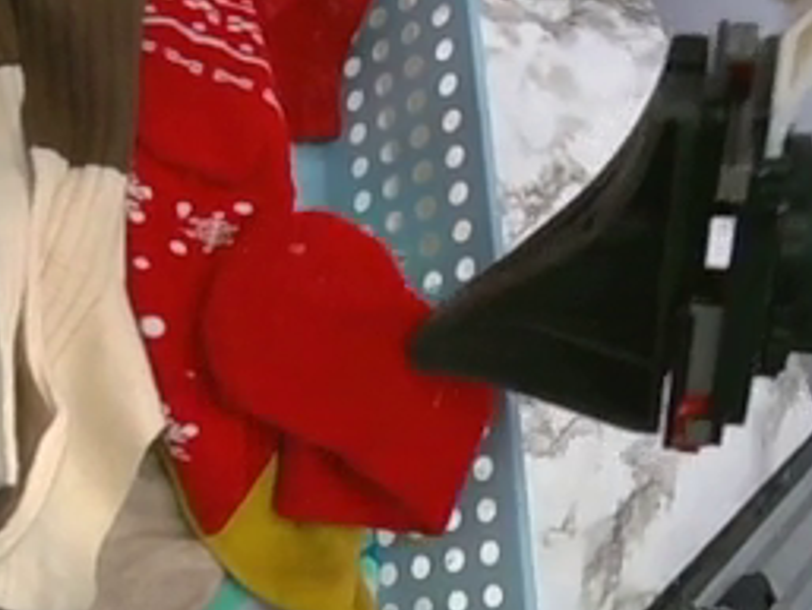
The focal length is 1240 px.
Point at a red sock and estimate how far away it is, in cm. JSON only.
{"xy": [308, 320], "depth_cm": 38.7}
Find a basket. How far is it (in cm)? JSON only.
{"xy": [406, 172], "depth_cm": 47.5}
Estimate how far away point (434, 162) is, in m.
0.466
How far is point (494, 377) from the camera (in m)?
0.380
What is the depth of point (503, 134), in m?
0.611
